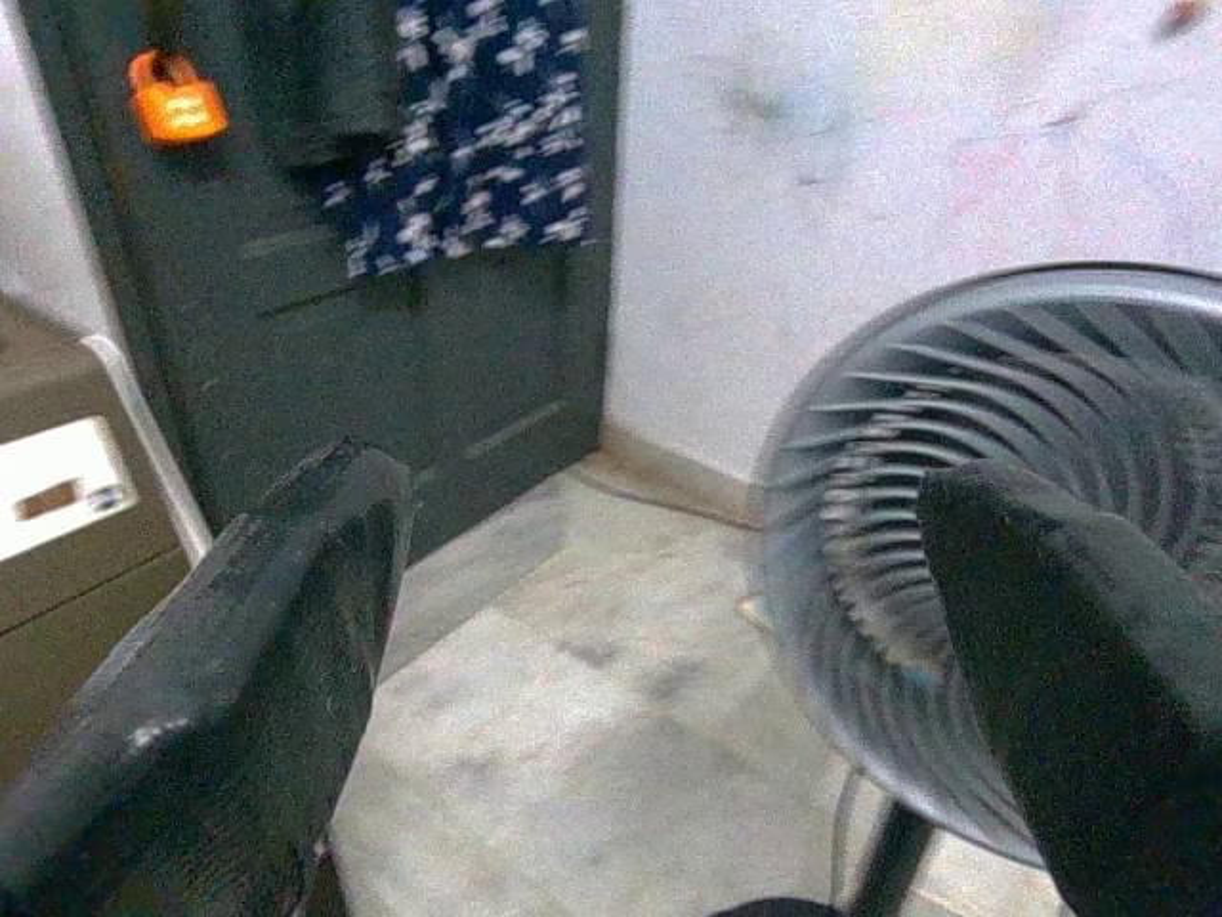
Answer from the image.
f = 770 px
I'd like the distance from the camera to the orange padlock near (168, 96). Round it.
73 cm

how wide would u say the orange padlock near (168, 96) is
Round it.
8 cm

